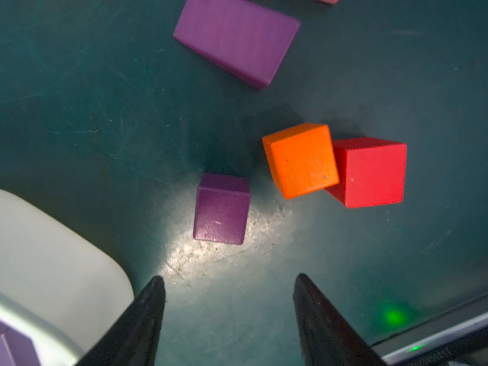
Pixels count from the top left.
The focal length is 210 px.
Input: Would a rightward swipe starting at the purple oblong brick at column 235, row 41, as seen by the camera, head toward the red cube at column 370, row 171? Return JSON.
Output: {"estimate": "yes"}
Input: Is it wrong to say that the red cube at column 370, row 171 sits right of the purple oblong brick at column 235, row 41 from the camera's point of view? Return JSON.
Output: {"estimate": "no"}
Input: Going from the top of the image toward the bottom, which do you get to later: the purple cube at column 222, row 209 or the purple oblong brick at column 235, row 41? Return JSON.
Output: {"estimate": "the purple cube"}
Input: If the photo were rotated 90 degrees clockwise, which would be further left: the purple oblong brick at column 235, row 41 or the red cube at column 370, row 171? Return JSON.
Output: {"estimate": "the red cube"}
